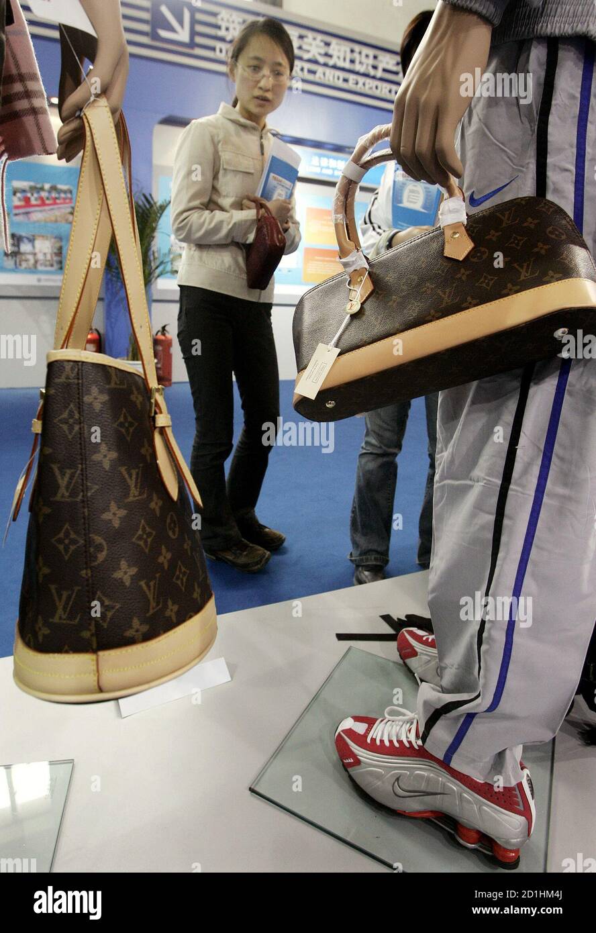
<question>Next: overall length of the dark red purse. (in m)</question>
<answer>0.183 m.</answer>
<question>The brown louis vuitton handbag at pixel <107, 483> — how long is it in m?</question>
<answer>0.603 m.</answer>
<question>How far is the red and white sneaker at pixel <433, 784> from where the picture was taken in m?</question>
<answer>0.968 m.</answer>
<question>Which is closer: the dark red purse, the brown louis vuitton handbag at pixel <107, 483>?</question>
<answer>The brown louis vuitton handbag.</answer>
